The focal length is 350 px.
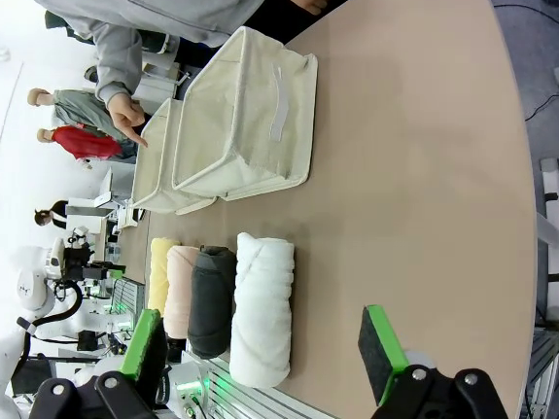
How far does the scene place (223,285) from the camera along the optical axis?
60.5 cm

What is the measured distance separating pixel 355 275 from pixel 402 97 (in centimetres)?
22.0

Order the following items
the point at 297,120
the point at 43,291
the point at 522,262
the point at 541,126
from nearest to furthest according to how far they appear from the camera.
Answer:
the point at 522,262 → the point at 297,120 → the point at 43,291 → the point at 541,126

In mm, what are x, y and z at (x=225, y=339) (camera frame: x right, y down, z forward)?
(-99, 237, 606)

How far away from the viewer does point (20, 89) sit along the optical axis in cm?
397.9

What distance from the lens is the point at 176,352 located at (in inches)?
45.40

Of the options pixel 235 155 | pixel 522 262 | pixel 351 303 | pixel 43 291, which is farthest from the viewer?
pixel 43 291

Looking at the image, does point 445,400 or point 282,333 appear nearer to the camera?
point 445,400

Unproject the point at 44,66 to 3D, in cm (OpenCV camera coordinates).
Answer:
(-352.8, -221.8, 417.9)

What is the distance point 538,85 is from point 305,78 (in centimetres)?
100.8

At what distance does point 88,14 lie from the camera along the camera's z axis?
62.3 cm

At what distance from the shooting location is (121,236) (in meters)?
3.068

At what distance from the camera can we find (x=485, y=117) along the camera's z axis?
29.6 centimetres

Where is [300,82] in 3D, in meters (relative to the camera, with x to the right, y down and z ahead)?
(0.034, -0.201, 0.531)

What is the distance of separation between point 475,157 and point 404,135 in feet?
0.315

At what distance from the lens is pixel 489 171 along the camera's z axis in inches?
11.36

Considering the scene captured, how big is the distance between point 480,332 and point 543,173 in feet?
3.165

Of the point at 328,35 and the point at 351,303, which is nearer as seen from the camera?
the point at 351,303

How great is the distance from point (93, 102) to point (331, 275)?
2651mm

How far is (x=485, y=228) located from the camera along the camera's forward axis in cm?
28.5

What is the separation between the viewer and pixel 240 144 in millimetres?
447

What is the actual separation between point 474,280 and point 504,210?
69mm

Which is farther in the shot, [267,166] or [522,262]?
[267,166]
